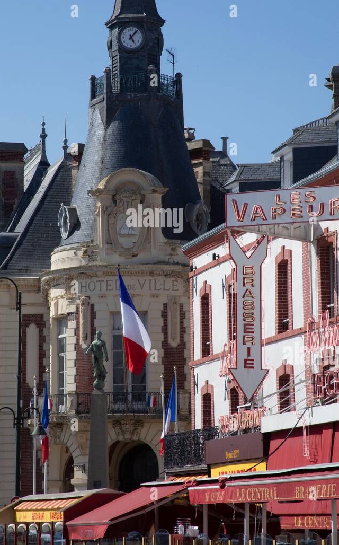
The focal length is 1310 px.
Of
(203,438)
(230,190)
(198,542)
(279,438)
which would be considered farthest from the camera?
(230,190)

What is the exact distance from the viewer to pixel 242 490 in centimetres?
2281

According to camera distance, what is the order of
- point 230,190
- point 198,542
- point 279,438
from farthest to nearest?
point 230,190, point 279,438, point 198,542

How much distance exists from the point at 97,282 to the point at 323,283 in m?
21.5

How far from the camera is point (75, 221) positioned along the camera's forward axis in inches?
2124

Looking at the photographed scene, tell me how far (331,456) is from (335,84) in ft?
49.5

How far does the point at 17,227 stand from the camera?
63295 mm

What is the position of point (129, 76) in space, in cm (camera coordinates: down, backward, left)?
(-830, -5535, 169)

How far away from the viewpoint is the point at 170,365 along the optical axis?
5232cm

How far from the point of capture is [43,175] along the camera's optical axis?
6634 centimetres

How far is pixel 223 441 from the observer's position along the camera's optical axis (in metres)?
35.0

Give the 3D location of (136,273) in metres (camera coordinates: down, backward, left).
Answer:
(0.05, -51.97, 1.31)

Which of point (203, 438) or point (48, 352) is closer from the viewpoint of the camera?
point (203, 438)

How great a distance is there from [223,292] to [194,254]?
11.8ft

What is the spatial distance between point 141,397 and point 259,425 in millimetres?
18455

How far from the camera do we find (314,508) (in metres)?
21.0

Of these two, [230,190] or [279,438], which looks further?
[230,190]

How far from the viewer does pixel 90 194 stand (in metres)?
52.0

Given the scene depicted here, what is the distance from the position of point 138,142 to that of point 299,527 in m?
33.3

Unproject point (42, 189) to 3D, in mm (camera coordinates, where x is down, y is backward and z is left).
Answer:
(-3982, -62924, 6121)

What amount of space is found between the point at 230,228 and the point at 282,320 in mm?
5486

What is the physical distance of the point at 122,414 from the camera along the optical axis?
5102cm

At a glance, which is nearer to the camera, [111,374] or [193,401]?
[193,401]
